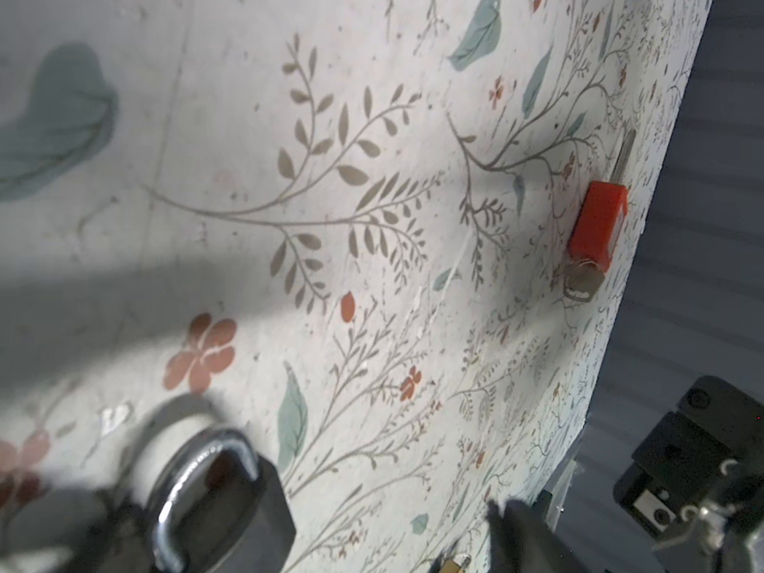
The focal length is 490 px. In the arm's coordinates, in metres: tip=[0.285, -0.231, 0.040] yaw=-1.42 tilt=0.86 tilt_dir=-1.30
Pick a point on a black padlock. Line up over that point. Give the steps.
Black padlock: at (217, 539)
Spot straight below the gripper: (235, 470)
Gap right in the picture: about -0.009 m
Gap up in the picture: about -0.007 m
Picture right, in the arm's axes = (cos(yaw), sin(yaw)) = (cos(-1.42), sin(-1.42)) = (0.150, -0.989)
Picture up, in the arm's axes = (-sin(yaw), cos(yaw)) = (0.989, 0.150)
Move = gap right * picture right + gap up * picture up = -0.009 * (0.150, -0.989) + (-0.007) * (0.989, 0.150) = (-0.008, 0.008) m
Target = tip + move = (0.285, -0.231) + (-0.008, 0.008) = (0.277, -0.223) m
Distance to move = sqrt((-0.008)^2 + 0.008^2) = 0.011 m
Lined up to begin with (within 0.02 m)? 0.011 < 0.02, so yes
